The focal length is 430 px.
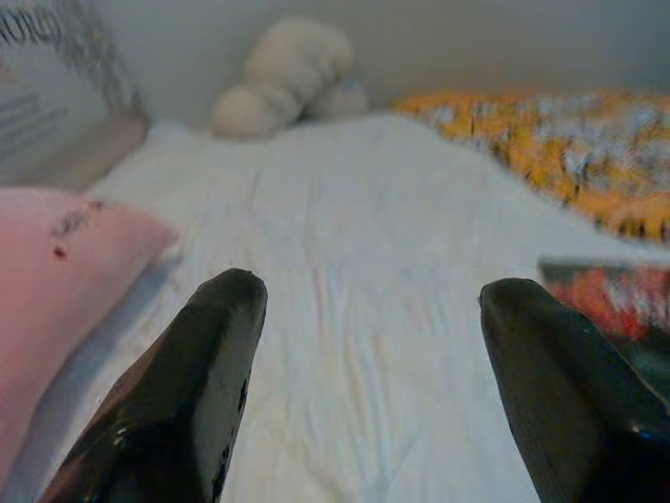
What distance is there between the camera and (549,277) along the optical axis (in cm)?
45.8

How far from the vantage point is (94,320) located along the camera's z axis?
35.9cm

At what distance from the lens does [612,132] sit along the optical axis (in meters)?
0.952

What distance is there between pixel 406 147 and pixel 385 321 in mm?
610

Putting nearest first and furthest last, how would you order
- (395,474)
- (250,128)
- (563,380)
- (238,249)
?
1. (563,380)
2. (395,474)
3. (238,249)
4. (250,128)

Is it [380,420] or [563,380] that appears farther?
[380,420]

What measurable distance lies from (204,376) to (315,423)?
0.268 metres

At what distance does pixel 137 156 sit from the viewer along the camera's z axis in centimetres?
92.9

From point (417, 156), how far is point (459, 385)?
62.3cm

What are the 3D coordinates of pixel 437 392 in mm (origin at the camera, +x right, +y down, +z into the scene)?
(74, 107, 330)

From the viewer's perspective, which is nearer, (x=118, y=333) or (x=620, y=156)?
(x=118, y=333)

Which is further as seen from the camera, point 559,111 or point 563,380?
point 559,111

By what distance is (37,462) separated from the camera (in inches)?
11.27

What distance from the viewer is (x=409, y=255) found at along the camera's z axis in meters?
0.519

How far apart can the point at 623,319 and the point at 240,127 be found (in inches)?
36.15

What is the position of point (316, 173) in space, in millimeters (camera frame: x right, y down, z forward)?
(-46, -151, 803)

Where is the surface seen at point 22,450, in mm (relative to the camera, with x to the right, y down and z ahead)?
(-217, 133, 289)

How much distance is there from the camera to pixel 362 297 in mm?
445

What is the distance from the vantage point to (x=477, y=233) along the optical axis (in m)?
0.566

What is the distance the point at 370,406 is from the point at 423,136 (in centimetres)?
80.7

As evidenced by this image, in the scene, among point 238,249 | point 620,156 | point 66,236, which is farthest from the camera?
point 620,156

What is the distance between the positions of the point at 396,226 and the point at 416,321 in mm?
213

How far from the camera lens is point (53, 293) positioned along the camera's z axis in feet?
1.013
